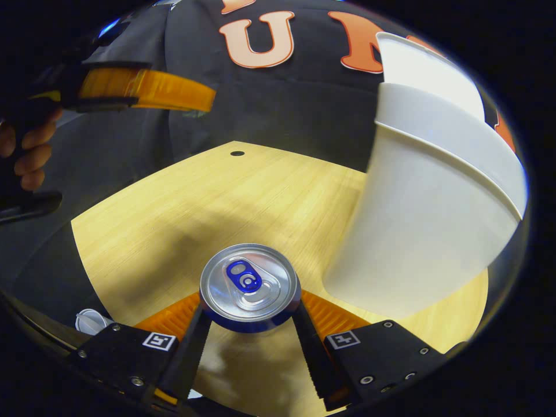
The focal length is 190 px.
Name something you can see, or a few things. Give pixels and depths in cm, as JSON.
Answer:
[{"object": "pop can", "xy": [249, 288], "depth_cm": 10.5}]

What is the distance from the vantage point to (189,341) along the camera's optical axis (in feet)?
0.215

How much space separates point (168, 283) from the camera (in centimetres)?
19.5

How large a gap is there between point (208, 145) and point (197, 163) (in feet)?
0.635

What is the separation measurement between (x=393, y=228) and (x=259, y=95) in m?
0.538

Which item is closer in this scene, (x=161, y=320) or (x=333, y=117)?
(x=161, y=320)

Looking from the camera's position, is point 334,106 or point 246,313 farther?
point 334,106

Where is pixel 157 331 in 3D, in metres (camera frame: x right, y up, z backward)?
(-0.064, -0.079, -0.065)

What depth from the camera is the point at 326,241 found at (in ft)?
0.940

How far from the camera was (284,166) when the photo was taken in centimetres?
47.3

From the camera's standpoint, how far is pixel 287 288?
10.9cm

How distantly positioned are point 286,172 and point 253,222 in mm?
201

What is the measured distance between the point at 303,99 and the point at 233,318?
52.7 cm

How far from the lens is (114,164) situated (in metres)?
0.460

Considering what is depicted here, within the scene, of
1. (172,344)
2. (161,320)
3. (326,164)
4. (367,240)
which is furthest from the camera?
(326,164)

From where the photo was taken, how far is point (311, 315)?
10.1 cm

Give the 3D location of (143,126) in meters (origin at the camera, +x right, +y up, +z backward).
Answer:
(-0.424, 0.317, -0.435)

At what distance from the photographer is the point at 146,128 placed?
445 millimetres
